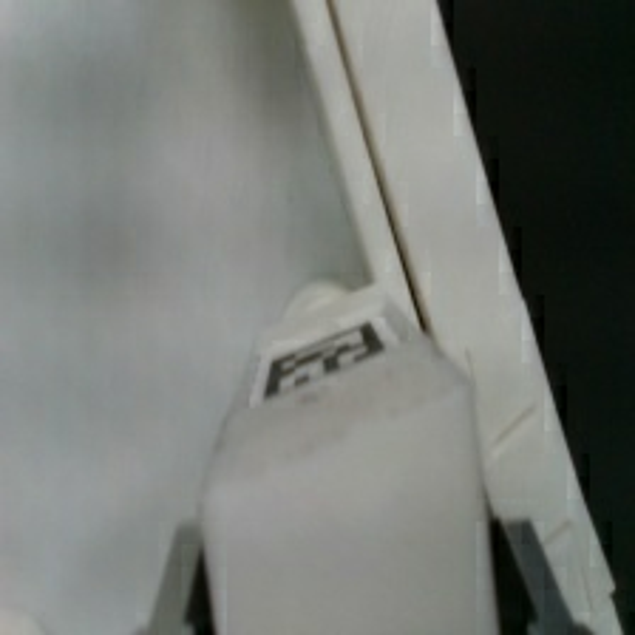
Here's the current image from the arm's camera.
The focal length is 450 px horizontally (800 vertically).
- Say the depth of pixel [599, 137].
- 0.132 m
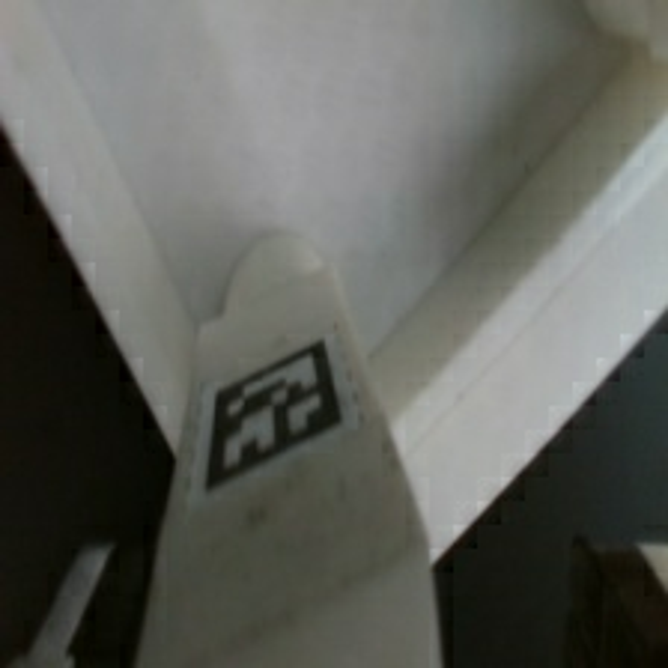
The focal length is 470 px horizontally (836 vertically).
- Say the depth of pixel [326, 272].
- 0.105 m
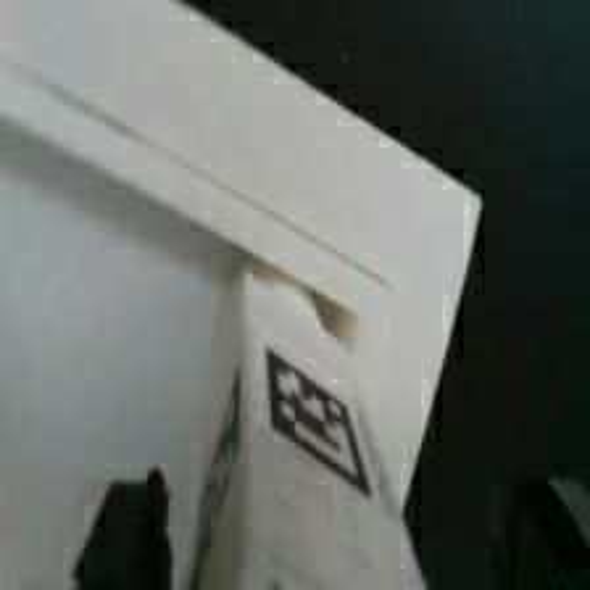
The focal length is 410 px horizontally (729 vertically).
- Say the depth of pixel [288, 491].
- 0.063 m
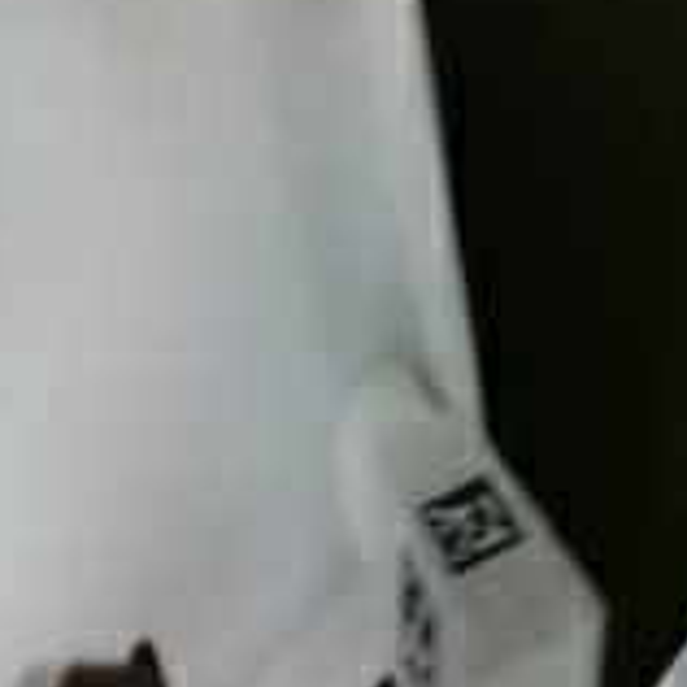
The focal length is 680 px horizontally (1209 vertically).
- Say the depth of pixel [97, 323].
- 0.185 m
